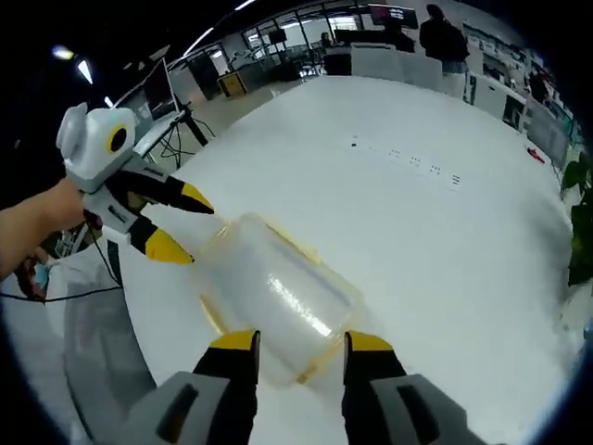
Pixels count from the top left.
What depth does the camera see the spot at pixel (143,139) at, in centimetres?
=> 54.1 centimetres.
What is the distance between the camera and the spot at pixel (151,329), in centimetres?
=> 25.6 centimetres.
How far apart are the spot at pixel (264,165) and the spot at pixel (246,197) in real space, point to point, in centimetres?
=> 9.0 centimetres.
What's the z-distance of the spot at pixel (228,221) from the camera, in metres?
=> 0.332 metres.
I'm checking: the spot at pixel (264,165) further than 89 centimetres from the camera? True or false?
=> False.
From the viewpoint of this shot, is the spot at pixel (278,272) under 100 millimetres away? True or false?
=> False.
